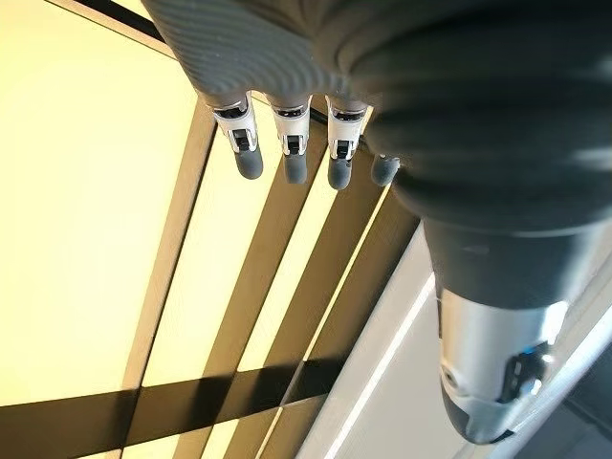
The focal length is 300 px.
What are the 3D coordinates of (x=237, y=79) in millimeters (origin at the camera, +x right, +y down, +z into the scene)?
(-24, -53, 96)

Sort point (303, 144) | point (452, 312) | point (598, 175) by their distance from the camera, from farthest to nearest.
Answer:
point (303, 144), point (452, 312), point (598, 175)

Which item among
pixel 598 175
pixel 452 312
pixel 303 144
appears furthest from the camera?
pixel 303 144

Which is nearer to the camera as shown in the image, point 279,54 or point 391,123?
point 391,123

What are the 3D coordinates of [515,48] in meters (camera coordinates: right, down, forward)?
(0.030, -0.030, 0.045)

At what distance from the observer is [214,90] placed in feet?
0.334

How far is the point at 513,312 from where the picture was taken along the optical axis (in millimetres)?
65

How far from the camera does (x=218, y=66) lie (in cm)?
9.1

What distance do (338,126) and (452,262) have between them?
0.382 feet

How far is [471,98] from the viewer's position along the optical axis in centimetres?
5.0

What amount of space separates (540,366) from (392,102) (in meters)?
0.069

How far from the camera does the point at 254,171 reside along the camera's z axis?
171 millimetres

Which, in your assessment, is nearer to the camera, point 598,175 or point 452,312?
point 598,175

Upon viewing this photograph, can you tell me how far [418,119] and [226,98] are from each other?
3.05 inches

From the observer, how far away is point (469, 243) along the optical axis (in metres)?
0.063

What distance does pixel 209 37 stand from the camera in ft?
0.264

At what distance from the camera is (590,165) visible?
0.048 metres

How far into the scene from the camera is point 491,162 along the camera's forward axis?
53mm

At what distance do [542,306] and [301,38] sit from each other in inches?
3.24

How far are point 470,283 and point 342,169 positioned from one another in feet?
0.423

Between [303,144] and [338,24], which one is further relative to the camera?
[303,144]

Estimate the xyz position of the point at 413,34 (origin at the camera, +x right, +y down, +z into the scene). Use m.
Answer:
(0.017, -0.036, 0.050)
